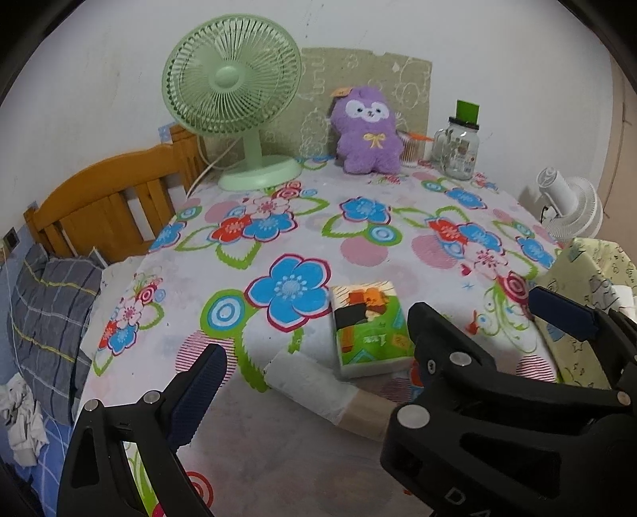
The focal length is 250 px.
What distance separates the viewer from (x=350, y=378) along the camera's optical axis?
0.555ft

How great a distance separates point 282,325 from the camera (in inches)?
8.11

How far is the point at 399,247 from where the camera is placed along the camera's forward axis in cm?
27.9

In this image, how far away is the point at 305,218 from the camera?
33.3cm

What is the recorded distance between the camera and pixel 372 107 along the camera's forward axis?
41.1cm

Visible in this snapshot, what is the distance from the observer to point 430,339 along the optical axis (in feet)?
0.277

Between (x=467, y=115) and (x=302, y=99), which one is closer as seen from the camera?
(x=467, y=115)

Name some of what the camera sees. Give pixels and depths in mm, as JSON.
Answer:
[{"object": "tablecloth", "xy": [358, 222], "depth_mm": 322}, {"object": "tissue pack", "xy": [368, 330], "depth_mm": 169}]

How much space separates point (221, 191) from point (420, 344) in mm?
454

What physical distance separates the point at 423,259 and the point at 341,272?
0.098 metres

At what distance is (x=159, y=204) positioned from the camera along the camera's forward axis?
21.75 inches

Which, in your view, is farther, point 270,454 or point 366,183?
point 366,183

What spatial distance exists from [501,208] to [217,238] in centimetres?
50.5

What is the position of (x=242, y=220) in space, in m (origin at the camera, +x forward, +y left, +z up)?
(0.338, 0.115, 0.084)

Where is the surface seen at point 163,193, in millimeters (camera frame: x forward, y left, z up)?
(539, 428, 229)

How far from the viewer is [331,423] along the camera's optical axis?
0.477ft

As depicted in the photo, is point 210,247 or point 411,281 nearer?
point 411,281

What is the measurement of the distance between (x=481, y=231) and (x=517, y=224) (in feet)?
0.394
